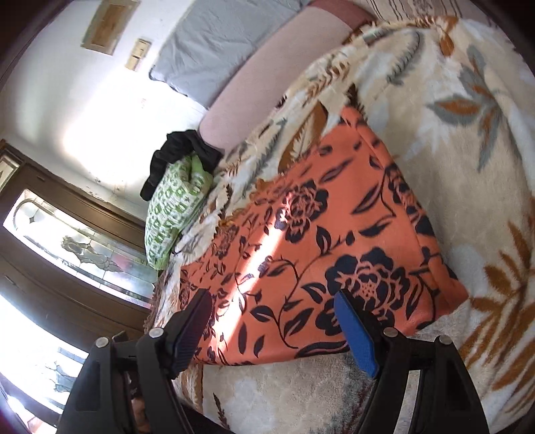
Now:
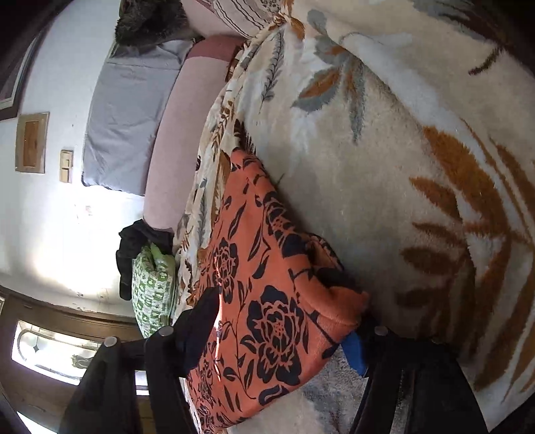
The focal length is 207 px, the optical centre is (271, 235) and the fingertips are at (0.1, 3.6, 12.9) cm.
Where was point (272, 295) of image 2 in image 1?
[376, 257]
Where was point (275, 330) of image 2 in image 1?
[363, 290]
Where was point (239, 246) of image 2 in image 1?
[333, 194]
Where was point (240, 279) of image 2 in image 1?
[325, 226]
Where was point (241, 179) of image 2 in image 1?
[352, 135]
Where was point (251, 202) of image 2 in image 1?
[363, 162]
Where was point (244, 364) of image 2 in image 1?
[295, 310]
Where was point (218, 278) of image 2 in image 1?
[285, 215]
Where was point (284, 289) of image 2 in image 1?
[395, 257]
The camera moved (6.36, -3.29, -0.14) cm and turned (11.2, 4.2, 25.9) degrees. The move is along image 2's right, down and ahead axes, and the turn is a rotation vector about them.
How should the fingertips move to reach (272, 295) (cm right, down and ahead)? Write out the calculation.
In image 1: (376, 257)
Lens distortion: too large to triangulate
Depth ≈ 12.9 cm
Right of the camera = (x - centre x) * depth / focal length = (272 - 271) * 12.9 / 207 = 0.1 cm
Down from the camera = (y - centre y) * depth / focal length = (295 - 235) * 12.9 / 207 = 3.7 cm
From the fingertips = (right, down, depth) - fingertips = (0.1, 3.7, 12.9) - (0.1, 3.6, 12.9) = (0.0, 0.1, 0.0) cm
Would closing now pinch that exact spot? yes
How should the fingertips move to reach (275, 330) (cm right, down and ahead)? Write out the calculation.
In image 1: (363, 290)
Lens distortion: too large to triangulate
Depth ≈ 12.1 cm
Right of the camera ≈ 0.3 cm
Down from the camera ≈ 6.0 cm
From the fingertips = (right, down, depth) - fingertips = (0.3, 6.0, 12.1) - (0.1, 3.6, 12.9) = (0.2, 2.4, -0.8) cm
Would closing now pinch that exact spot? no
